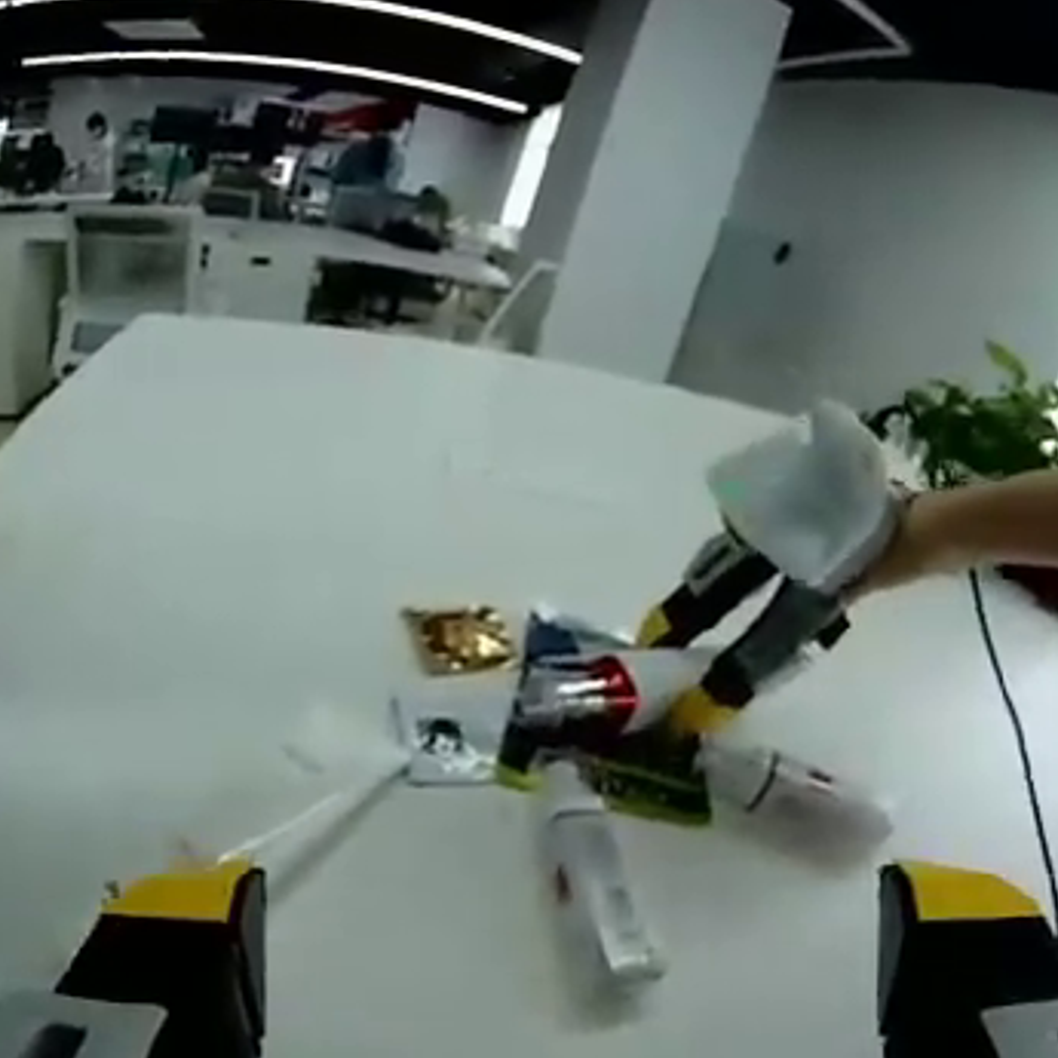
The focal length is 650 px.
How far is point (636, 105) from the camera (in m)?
2.296
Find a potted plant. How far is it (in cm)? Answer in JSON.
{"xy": [973, 440], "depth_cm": 89.0}
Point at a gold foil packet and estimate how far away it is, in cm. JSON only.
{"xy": [470, 639], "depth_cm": 40.3}
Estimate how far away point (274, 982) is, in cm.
18.9
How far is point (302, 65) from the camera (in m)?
3.781
